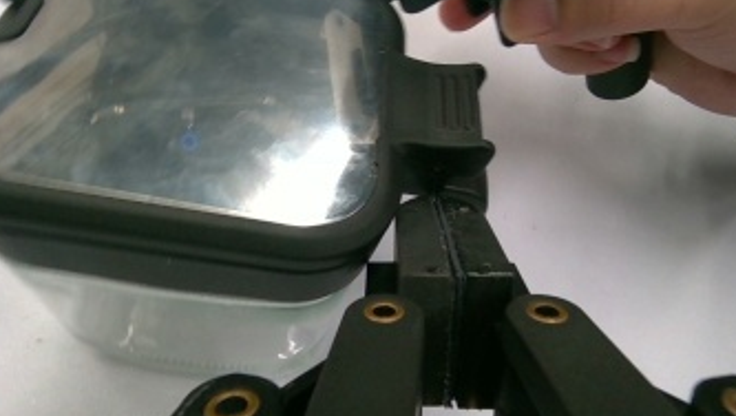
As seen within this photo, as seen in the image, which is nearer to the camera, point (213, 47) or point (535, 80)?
point (213, 47)

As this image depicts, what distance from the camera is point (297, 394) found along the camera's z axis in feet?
0.216

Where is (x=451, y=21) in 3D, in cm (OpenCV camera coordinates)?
(2.9, -6.3, 16.5)

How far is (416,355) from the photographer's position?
0.209ft

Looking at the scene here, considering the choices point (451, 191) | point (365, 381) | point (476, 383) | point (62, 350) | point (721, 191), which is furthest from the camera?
point (721, 191)

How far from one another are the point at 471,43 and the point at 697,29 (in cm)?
13.2

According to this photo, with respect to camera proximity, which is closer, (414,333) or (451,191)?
(414,333)

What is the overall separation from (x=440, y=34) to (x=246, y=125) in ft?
0.630

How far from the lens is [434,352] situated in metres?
0.081

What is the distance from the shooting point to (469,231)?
92 millimetres

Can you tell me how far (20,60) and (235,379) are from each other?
0.064 m

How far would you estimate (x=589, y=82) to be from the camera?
0.614 ft

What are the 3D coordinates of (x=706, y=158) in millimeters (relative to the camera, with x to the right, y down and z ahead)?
(183, -27, 252)

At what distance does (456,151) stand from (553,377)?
4.4cm

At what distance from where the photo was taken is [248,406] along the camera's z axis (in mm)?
60

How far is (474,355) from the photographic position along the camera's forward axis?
81 mm

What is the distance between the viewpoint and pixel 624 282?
19.4 cm
